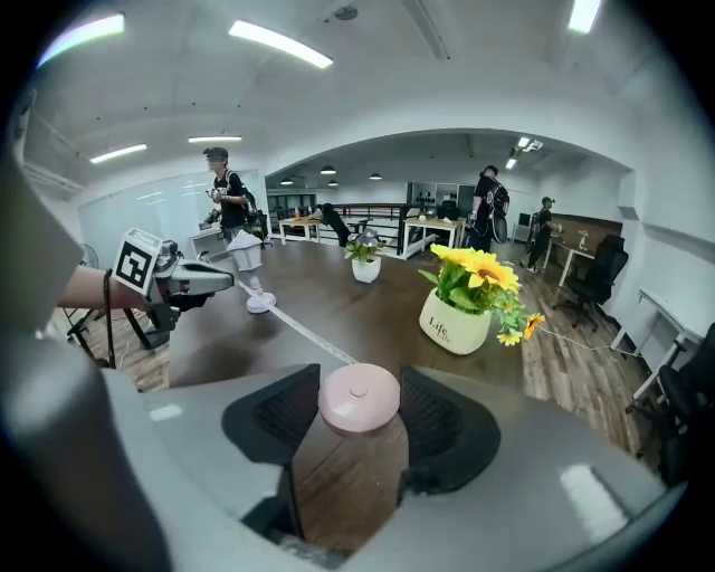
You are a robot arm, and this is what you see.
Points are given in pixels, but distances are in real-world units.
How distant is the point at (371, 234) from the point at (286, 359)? The 3D distance between the point at (286, 359) and the point at (371, 234) comes to 0.388 m.
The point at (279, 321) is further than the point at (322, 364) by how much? Behind the point at (322, 364), at a greater camera distance, sits the point at (279, 321), by 0.099 m.
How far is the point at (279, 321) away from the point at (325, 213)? The direct distance between the point at (279, 321) and the point at (325, 213) works out to 2.291 m.
